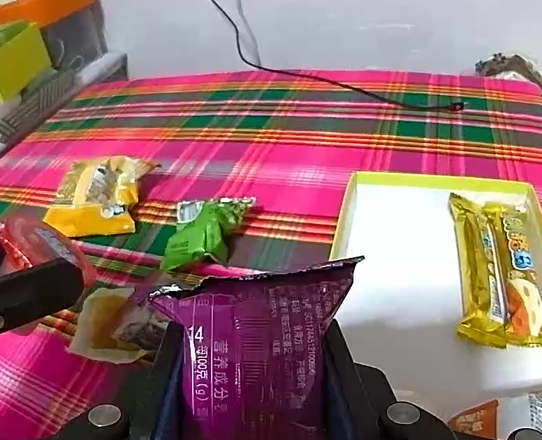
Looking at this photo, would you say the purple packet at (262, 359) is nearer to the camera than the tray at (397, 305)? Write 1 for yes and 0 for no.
1
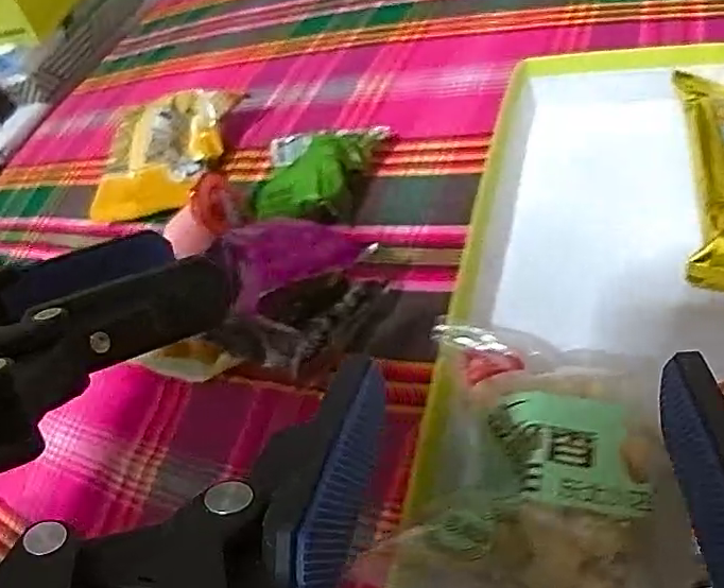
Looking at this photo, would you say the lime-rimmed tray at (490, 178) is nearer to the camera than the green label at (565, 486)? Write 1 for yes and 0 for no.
0
